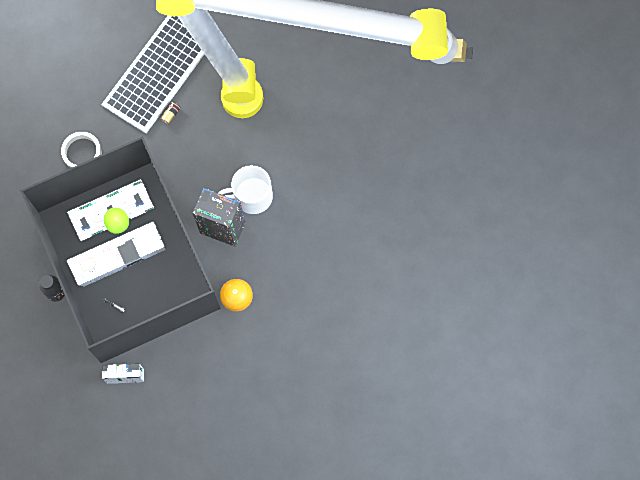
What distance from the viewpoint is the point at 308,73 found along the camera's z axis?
340.3 centimetres

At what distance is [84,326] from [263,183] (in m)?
0.539

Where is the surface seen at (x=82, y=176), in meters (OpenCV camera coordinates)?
(-0.546, -0.146, 3.234)

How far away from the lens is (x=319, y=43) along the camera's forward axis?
3.423 metres

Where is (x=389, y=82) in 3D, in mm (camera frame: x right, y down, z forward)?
(168, -380, 3392)

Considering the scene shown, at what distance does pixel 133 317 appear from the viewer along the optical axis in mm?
3245

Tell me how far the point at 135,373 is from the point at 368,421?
53.4cm

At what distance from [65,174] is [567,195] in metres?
1.164

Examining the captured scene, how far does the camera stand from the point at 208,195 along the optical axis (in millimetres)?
3148

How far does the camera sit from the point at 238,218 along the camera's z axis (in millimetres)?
3195

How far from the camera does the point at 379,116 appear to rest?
336.9 centimetres

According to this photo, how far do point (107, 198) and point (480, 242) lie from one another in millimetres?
870

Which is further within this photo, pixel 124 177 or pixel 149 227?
pixel 124 177

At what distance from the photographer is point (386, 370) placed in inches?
126.11

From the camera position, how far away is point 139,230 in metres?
3.132

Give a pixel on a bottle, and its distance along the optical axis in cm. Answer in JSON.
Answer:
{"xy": [51, 288], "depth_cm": 318.3}
